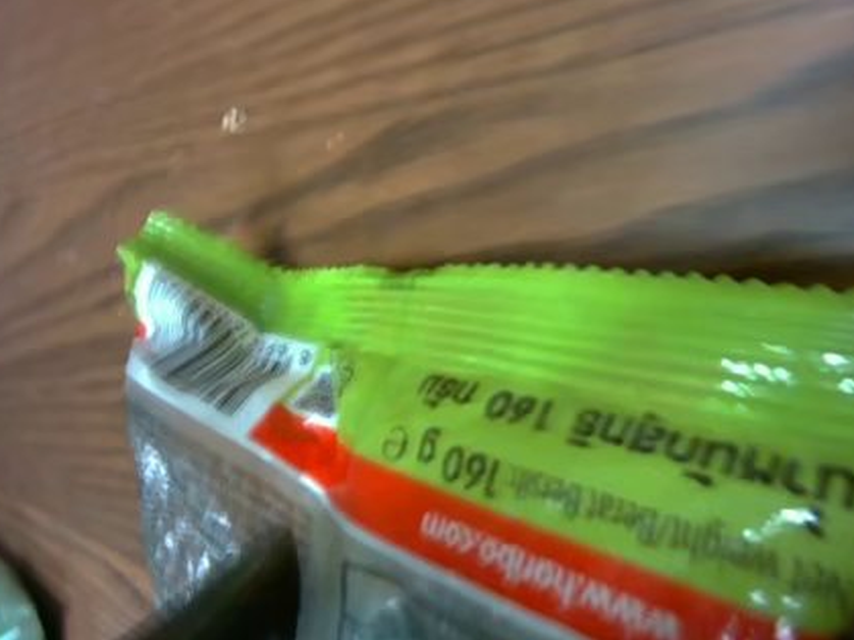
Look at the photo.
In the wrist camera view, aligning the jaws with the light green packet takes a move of 20 millimetres to the right and 26 millimetres up.
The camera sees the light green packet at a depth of 75 millimetres.
